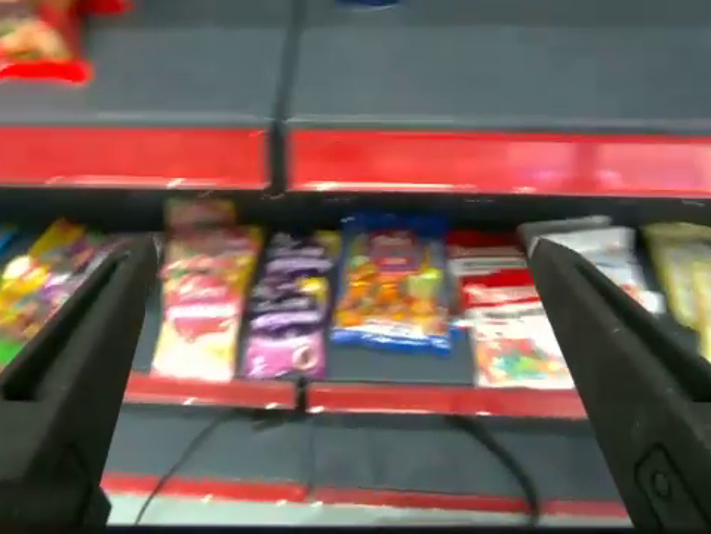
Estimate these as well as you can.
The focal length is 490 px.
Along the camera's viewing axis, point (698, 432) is seventy-five millimetres out.
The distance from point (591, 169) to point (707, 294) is five hundred forty-seven millimetres.
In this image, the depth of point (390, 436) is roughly one thousand eight millimetres.
